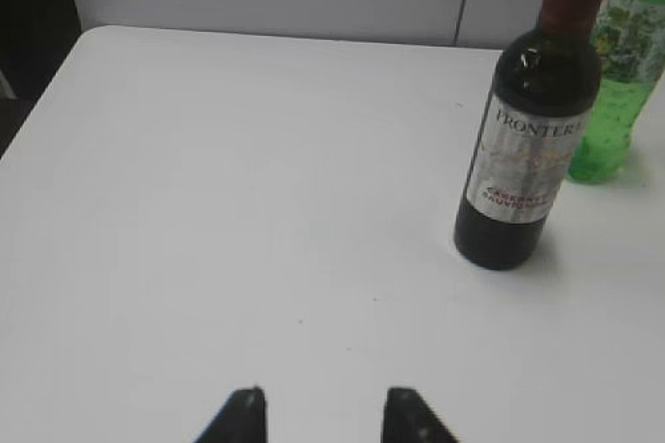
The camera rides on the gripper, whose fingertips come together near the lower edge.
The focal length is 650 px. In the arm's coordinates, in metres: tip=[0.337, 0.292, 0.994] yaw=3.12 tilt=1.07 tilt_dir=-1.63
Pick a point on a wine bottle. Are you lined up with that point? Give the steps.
Wine bottle: at (545, 80)
Going straight down, the gripper lands: below the picture
Gap right in the picture ≈ 0.127 m
Gap up in the picture ≈ 0.253 m
Picture right, in the arm's axes = (cos(yaw), sin(yaw)) = (cos(3.12), sin(3.12)) = (-1.000, 0.022)
Picture up, in the arm's axes = (-sin(yaw), cos(yaw)) = (-0.022, -1.000)
Move = gap right × picture right + gap up × picture up = 0.127 × (-1.000, 0.022) + 0.253 × (-0.022, -1.000) = (-0.133, -0.250) m
Goal = tip + move = (0.337, 0.292) + (-0.133, -0.250) = (0.204, 0.042) m
Distance to move = √((-0.133)² + (-0.250)²) = 0.283 m
Lined up (within 0.02 m)? 0.283 ≥ 0.02, so no
